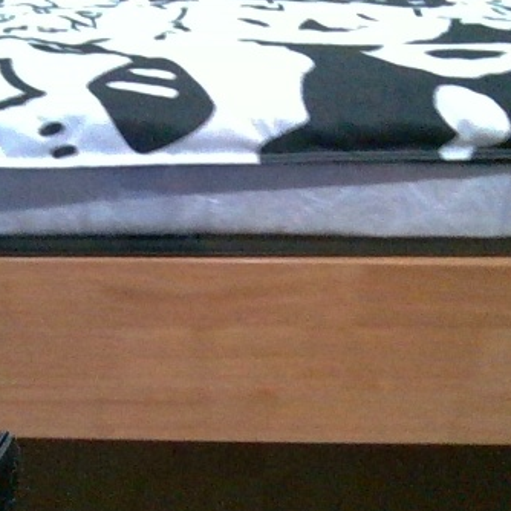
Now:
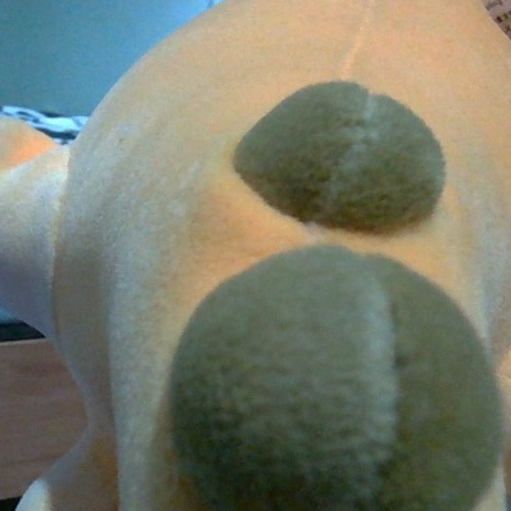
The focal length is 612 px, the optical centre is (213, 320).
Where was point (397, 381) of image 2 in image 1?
out of view
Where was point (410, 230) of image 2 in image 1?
out of view
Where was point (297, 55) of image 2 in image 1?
out of view
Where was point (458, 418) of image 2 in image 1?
out of view
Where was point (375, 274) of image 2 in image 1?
out of view
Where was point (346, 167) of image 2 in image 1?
out of view
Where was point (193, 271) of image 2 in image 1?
out of view
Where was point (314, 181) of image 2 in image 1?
out of view
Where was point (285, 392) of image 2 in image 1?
out of view
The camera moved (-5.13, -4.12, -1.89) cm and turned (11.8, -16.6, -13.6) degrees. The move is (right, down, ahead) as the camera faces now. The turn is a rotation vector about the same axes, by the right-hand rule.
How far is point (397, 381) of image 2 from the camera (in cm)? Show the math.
Match in image 1: out of view, so can't triangulate
Estimated depth ≈ 5.6 cm
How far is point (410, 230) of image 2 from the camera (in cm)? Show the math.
Match in image 1: out of view, so can't triangulate
Estimated depth ≈ 6.8 cm
